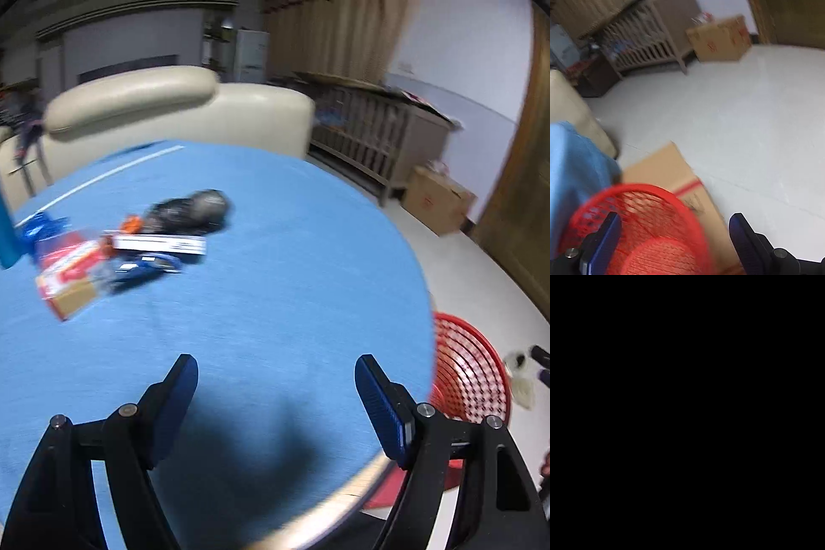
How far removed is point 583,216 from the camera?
0.795 ft

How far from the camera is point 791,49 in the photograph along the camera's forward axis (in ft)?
4.95

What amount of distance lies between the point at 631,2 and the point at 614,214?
1840 millimetres

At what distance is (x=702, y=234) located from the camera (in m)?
0.17

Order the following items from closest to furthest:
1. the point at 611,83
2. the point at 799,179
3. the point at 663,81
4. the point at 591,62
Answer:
the point at 799,179 → the point at 663,81 → the point at 591,62 → the point at 611,83

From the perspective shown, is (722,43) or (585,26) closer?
(722,43)

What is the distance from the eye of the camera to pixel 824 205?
1.917 ft

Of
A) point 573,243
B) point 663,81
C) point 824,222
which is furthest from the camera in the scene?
point 663,81

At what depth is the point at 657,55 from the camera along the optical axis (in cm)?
184.0

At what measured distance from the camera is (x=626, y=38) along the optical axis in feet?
6.05

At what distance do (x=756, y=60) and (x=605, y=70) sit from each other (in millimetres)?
1976

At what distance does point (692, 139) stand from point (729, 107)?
0.34 meters

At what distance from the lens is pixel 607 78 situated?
2.47 metres

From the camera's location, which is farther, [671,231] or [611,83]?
[611,83]

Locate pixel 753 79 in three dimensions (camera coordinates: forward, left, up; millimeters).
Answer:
(1365, -504, 452)

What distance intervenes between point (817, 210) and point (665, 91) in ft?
5.03

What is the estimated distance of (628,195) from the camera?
25.6 cm

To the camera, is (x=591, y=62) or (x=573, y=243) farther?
(x=591, y=62)

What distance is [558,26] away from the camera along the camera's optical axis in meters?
3.11

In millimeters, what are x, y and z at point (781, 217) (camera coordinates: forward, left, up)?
(629, -376, -296)

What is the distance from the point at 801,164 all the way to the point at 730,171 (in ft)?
1.14

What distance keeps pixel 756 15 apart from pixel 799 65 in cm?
69.2

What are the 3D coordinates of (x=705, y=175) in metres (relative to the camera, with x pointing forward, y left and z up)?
(0.918, -0.090, -0.185)
